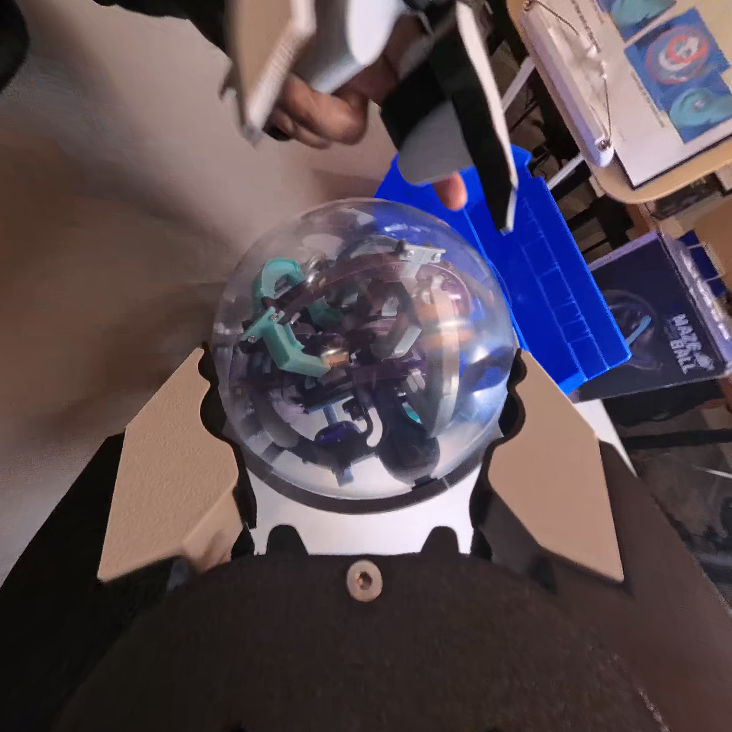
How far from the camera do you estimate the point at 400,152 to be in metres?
0.183

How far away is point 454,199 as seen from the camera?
7.43 inches

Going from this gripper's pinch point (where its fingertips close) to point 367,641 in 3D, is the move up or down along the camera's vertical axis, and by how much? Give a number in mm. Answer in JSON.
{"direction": "down", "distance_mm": 53}

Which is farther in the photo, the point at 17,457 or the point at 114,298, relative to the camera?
the point at 114,298

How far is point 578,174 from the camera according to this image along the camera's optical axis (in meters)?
1.633

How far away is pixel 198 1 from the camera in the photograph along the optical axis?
16.0 cm

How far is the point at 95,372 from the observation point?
0.175 metres

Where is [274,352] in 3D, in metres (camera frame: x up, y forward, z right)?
(0.005, 0.111, -0.033)

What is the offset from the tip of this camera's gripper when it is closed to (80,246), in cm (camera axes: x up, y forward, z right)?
(5.9, 3.8, -17.7)

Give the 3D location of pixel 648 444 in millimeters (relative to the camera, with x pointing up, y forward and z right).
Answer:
(-400, 1567, 1441)

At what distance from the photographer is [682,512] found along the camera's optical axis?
2260 millimetres

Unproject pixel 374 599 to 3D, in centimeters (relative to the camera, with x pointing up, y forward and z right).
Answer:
(-3.6, 4.8, 0.1)

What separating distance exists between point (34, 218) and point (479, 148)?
25.7 cm

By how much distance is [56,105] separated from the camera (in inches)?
8.19

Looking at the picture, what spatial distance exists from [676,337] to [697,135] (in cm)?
20.5

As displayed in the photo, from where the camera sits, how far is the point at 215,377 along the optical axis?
11.4cm

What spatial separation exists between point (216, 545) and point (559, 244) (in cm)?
45.5

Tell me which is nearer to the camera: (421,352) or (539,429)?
(539,429)

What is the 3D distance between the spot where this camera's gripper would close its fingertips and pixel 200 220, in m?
0.182

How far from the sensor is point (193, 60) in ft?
0.920

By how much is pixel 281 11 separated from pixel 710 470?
4125 mm

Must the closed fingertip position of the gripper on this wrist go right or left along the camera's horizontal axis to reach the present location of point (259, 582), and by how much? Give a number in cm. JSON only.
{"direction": "left", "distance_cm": 1.7}

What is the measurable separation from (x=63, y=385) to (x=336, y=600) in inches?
7.89

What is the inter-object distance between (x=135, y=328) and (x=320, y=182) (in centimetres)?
23.2

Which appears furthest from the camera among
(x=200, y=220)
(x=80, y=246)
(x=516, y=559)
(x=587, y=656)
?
(x=200, y=220)

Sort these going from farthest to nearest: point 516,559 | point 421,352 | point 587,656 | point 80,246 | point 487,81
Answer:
point 80,246 → point 487,81 → point 421,352 → point 516,559 → point 587,656

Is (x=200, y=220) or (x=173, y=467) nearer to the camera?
(x=173, y=467)
